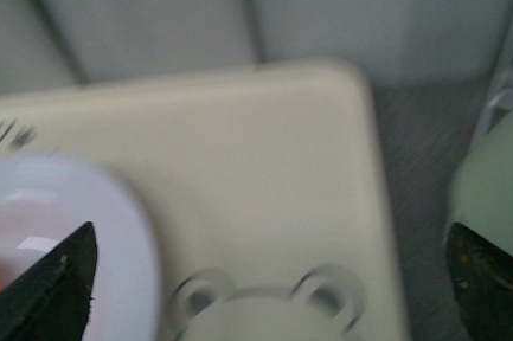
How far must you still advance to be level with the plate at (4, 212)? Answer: 17.5 centimeters
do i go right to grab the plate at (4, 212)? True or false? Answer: False
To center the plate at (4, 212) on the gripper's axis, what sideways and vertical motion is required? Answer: 16.0 centimeters left, 14.1 centimeters down
